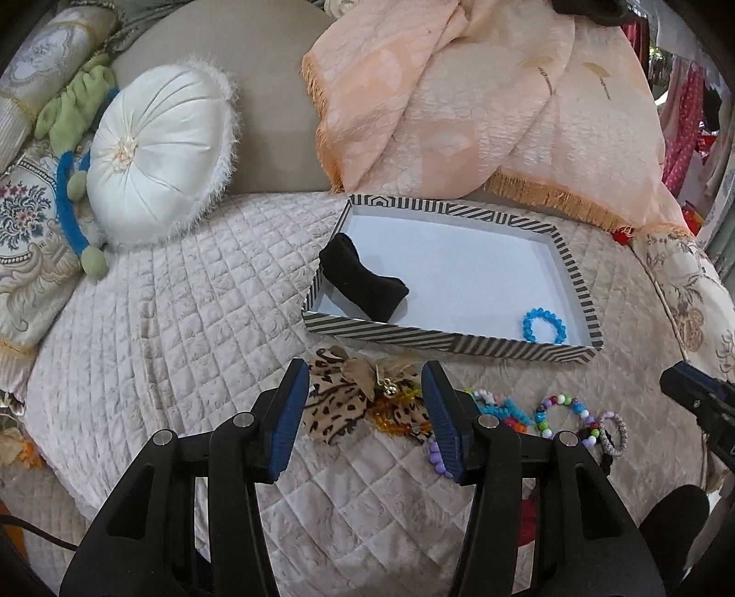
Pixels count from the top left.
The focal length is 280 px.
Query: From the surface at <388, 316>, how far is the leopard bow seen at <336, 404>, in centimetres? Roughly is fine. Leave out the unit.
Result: 12
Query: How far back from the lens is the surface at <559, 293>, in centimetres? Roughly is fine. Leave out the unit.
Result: 32
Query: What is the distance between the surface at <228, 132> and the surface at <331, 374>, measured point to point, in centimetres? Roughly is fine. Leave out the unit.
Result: 43
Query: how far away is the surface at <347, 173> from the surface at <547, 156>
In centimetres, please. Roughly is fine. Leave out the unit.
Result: 36
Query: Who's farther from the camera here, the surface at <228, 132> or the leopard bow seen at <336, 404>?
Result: surface at <228, 132>
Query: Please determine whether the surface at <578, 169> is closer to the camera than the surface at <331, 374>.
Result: nope
